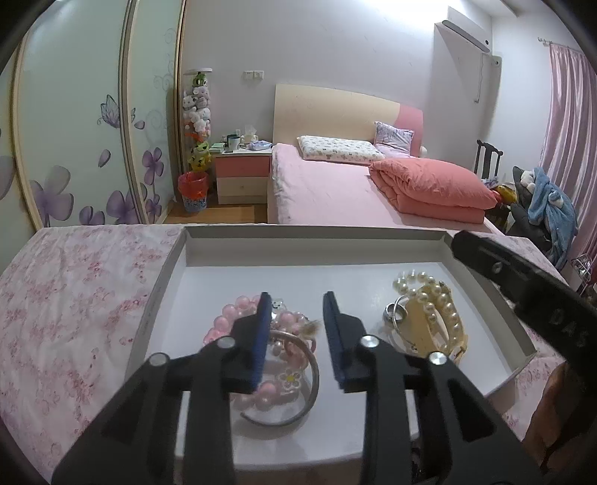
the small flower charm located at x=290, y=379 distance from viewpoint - 13 centimeters
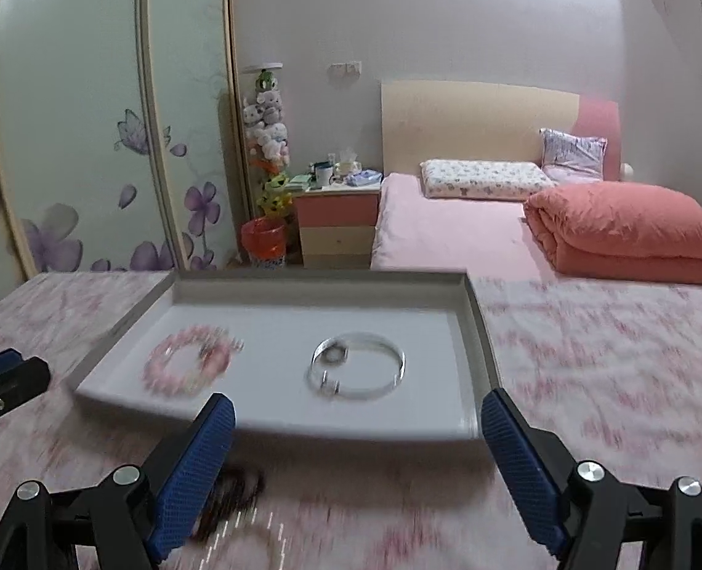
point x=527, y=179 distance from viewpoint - 167 centimeters
